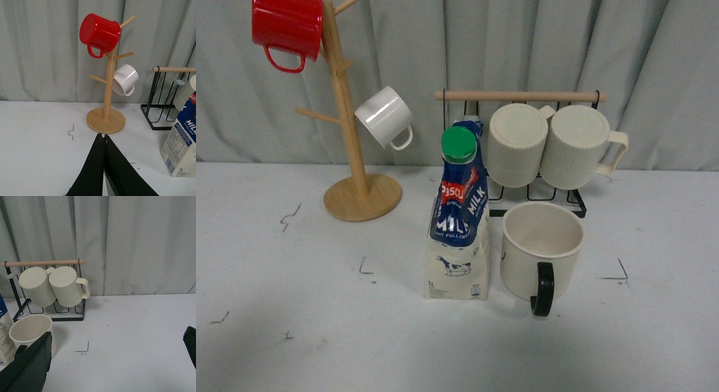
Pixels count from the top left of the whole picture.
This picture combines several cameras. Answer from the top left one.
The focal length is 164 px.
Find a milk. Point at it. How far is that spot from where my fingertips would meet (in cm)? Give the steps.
Where the fingertips would meet: pixel (98, 134), depth: about 10.2 cm
Milk: pixel (192, 134), depth: about 31.1 cm
Ahead = object depth - fingertip depth = 31.1 - 10.2 = 20.9 cm
Right of the fingertips: about 20.0 cm
Down from the fingertips: about 4.4 cm
Distance = sqrt(ahead^2 + right^2 + down^2) = sqrt(20.9^2 + 20.0^2 + 4.4^2) = 29.3 cm
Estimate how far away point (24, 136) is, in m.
0.468
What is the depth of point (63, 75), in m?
0.543
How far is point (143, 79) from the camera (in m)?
0.555
